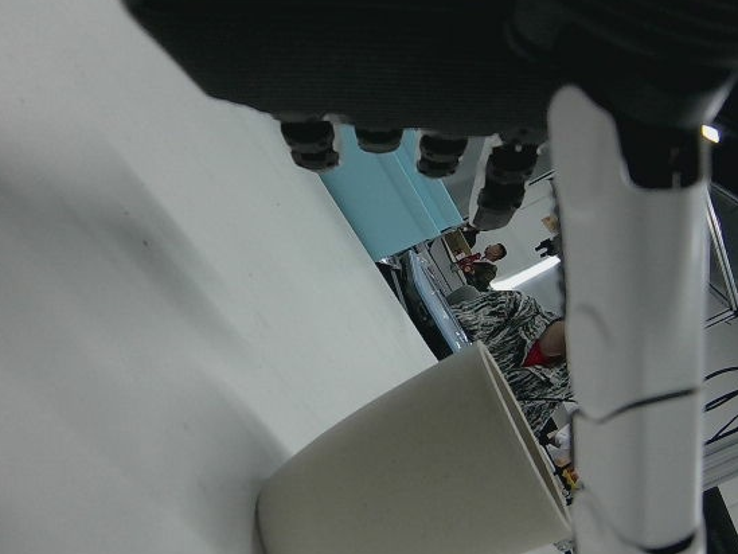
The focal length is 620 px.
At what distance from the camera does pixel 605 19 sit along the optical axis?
2.50 inches

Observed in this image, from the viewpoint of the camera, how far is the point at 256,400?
0.956 ft

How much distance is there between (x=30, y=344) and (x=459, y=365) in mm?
139

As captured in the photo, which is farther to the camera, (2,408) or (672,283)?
(2,408)

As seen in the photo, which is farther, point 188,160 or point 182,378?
point 188,160

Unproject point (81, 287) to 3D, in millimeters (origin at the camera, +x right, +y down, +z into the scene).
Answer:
(-98, 3, 214)

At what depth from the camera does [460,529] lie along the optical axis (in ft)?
0.68

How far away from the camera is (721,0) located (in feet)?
0.20

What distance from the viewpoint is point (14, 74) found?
0.786 feet

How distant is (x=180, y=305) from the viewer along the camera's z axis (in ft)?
0.89

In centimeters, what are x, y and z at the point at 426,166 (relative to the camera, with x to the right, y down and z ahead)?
(1.6, -3.2, 17.6)

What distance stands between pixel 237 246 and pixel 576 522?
283 millimetres

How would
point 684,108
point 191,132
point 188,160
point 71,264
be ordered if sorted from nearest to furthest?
point 684,108 < point 71,264 < point 188,160 < point 191,132

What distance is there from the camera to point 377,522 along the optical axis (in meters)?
0.21

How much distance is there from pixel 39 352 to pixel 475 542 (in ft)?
0.49

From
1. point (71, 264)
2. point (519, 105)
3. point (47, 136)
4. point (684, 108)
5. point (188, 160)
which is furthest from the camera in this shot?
point (188, 160)

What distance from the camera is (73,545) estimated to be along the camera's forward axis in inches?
6.29

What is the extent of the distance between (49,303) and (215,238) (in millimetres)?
150

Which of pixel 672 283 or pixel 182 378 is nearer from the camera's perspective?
pixel 672 283

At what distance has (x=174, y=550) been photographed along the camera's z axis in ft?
0.63

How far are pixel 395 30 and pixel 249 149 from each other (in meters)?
0.43

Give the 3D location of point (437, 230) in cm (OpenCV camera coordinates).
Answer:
(8.3, -5.6, 75.5)
